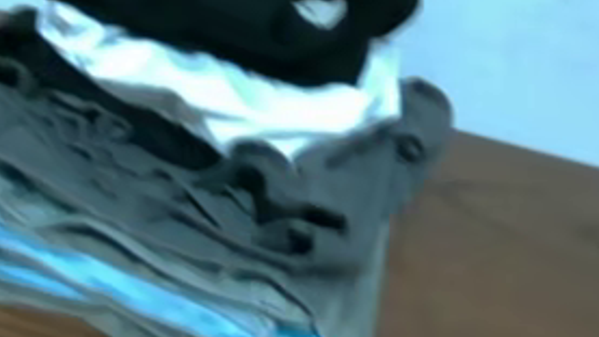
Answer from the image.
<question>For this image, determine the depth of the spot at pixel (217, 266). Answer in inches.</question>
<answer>13.7 in</answer>
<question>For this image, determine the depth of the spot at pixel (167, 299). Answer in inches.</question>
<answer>13.4 in</answer>
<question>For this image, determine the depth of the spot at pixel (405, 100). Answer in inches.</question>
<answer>18.1 in</answer>
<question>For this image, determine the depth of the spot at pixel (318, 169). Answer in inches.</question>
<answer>14.3 in</answer>
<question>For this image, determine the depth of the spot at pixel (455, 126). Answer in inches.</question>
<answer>24.9 in</answer>
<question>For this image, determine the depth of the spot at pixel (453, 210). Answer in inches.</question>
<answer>20.8 in</answer>
